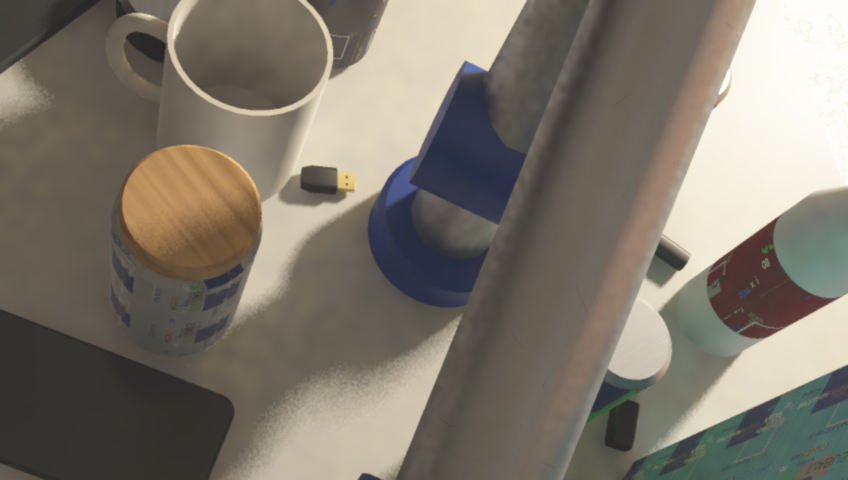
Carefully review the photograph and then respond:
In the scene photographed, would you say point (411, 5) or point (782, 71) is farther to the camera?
point (782, 71)

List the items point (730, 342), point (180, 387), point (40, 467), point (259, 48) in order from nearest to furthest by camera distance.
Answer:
1. point (40, 467)
2. point (180, 387)
3. point (259, 48)
4. point (730, 342)

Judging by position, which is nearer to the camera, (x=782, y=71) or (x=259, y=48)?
(x=259, y=48)

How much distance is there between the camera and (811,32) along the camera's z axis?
1.790 meters

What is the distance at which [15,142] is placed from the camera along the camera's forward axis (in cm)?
61.2

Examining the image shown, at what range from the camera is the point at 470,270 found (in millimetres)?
625

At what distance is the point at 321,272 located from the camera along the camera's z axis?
24.98 inches

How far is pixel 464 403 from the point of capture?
0.355 meters

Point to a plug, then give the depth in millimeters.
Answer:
[622,425], 636 millimeters

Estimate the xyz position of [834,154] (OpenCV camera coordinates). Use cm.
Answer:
(68.1, -14.2, 168.8)

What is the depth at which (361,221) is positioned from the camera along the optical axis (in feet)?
2.155

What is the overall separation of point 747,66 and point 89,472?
576mm

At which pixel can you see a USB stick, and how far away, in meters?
(326, 180), 0.651 meters

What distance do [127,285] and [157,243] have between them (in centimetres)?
4.8

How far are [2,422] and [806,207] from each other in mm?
458

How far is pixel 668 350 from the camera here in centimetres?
52.6

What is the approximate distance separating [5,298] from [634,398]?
1.261 ft

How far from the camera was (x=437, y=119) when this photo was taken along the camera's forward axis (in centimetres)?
56.0

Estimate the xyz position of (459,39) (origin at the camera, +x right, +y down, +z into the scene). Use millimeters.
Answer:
(26, -146, 739)
